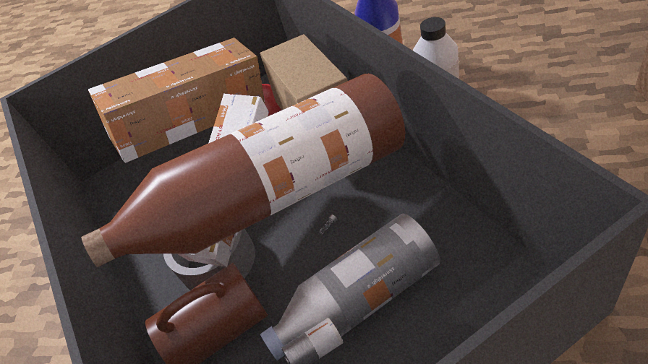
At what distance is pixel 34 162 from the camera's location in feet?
1.937

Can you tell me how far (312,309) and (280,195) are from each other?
112 millimetres

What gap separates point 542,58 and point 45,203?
65.5 cm

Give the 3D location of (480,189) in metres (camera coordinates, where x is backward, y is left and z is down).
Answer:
(-0.551, -0.168, 0.008)

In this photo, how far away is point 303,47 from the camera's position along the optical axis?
64.2 cm

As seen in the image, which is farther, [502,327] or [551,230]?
[551,230]

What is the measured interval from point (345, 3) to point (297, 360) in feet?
2.255

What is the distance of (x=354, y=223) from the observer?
60.9 centimetres

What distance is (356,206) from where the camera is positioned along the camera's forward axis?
0.624 metres

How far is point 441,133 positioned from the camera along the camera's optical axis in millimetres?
556

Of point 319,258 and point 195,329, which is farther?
point 319,258

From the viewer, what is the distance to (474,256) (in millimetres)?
545

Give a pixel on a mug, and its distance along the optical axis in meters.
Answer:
(205, 318), 0.501 meters

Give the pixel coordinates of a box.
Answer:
(174, 97)

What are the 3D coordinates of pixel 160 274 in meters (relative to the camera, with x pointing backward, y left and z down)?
(-0.627, 0.200, 0.113)

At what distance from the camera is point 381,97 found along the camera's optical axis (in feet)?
1.641

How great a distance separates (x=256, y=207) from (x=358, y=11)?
34.3 cm

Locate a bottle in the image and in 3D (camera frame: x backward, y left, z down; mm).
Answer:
(254,172), at (-454, 62, -8)

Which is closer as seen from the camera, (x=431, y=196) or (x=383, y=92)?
(x=383, y=92)

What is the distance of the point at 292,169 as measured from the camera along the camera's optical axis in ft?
1.533

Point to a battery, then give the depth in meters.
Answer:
(312, 344), 0.450 meters
